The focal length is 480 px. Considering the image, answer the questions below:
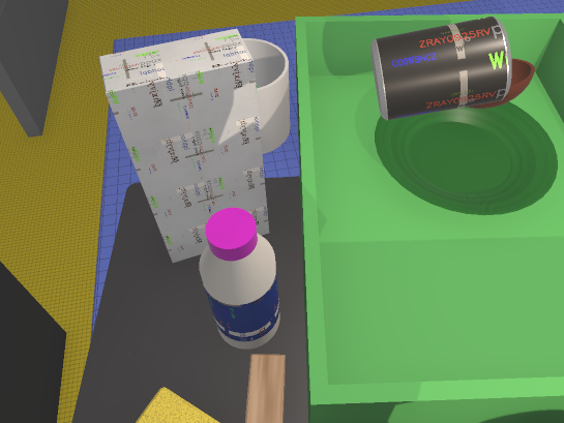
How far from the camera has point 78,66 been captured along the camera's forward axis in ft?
6.26

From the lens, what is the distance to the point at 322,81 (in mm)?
561

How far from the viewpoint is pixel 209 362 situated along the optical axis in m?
0.37

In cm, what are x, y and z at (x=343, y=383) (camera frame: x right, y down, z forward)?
(4.5, 12.3, 35.5)

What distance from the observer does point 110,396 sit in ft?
1.18

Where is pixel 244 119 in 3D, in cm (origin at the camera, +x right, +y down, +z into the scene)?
(-2.5, -6.2, 32.3)

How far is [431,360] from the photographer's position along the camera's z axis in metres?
0.36

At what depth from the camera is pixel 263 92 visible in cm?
43.5

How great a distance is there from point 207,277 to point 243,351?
0.309 feet

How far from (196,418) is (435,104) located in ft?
1.00

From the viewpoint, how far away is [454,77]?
15.31 inches

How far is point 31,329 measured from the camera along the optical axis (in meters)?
1.07

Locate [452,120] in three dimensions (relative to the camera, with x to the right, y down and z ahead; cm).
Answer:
(18.4, -9.8, 50.8)

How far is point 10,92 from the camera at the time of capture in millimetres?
1522
